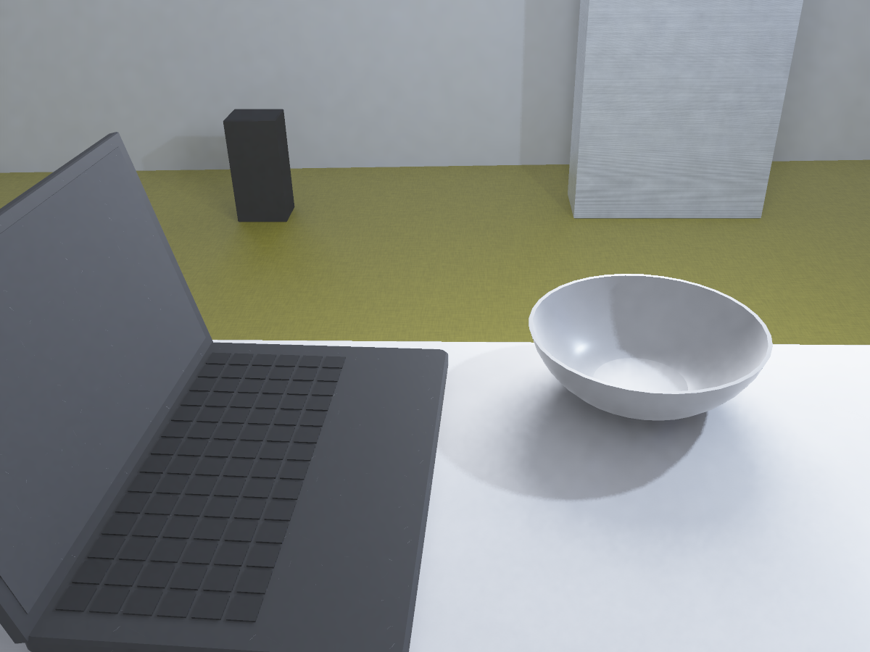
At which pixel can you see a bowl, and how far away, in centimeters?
[649,344], 67.5 centimeters

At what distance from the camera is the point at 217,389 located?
623 mm

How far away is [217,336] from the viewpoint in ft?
6.615

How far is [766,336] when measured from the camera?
1.952 feet

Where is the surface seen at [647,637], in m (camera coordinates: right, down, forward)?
(0.113, 0.166, 0.435)

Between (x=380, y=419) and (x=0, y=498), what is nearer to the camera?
(x=0, y=498)

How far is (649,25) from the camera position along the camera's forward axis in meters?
2.310

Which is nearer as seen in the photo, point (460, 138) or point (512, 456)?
point (512, 456)

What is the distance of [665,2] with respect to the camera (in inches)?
89.67

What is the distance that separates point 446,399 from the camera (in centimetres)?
62.8

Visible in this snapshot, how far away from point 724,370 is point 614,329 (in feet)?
0.318

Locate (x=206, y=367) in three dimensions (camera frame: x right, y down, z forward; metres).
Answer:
(-0.181, 0.033, 0.650)

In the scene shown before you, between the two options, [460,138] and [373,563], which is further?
[460,138]

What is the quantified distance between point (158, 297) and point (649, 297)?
1.291 feet

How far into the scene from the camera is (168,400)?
1.978 ft

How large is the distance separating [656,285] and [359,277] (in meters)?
1.655

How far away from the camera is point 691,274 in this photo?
2.262m

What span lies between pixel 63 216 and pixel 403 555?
11.87 inches
